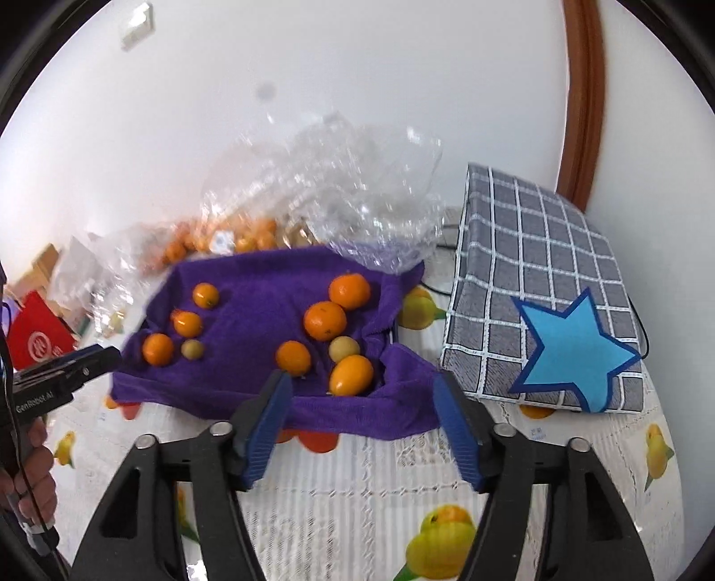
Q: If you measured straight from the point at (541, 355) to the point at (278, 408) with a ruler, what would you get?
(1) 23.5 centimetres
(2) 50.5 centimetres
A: (1)
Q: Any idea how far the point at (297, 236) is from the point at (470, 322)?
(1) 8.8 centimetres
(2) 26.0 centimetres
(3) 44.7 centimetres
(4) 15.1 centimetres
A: (2)
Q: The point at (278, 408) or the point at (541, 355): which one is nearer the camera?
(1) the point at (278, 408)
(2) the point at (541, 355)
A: (1)
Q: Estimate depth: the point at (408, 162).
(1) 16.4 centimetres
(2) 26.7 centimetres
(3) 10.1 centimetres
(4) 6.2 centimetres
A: (2)
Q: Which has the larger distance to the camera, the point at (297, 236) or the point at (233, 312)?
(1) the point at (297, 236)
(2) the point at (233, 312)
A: (1)
